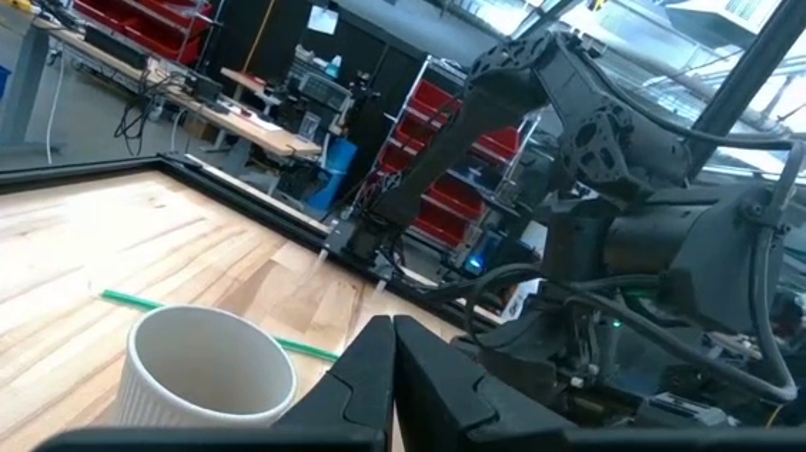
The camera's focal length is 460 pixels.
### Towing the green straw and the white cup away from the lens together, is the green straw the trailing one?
No.

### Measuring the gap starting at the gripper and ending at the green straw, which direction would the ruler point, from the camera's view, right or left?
Left.

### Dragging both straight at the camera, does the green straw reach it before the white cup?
No.

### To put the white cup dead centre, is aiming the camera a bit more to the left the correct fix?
Yes.

